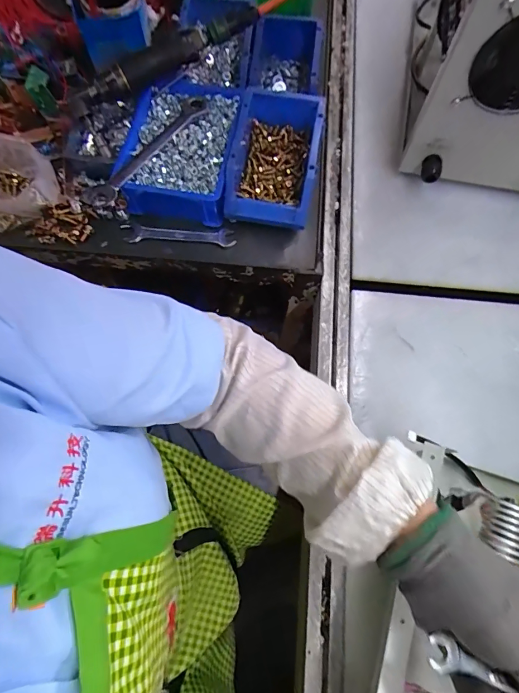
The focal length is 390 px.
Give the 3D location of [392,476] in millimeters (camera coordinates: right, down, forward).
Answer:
(86, 85, 252)

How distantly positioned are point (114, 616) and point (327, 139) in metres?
0.645

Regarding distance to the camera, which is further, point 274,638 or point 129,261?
point 274,638

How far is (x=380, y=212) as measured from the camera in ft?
1.910

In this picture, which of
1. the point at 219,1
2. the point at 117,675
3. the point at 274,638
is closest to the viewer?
the point at 117,675

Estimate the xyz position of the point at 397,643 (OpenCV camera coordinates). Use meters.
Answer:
(0.121, 0.260, 0.340)

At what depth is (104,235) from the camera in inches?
21.45

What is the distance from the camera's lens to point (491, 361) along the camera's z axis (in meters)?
0.506

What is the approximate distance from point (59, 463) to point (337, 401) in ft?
0.656

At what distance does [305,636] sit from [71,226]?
1.923ft

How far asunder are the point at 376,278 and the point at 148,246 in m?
0.324

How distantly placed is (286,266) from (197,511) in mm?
343

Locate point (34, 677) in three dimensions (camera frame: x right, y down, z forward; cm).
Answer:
(-10.8, 15.9, 18.7)

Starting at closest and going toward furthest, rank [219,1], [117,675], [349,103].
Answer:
[117,675]
[219,1]
[349,103]

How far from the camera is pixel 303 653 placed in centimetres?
41.3

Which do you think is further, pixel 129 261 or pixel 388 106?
pixel 388 106

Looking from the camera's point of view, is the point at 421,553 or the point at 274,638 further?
the point at 274,638

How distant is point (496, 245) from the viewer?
1.847ft

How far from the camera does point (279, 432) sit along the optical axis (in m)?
0.296

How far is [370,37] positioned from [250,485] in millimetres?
792

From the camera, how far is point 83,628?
0.205m

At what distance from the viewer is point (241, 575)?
3.091 feet

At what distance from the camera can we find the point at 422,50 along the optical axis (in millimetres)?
628
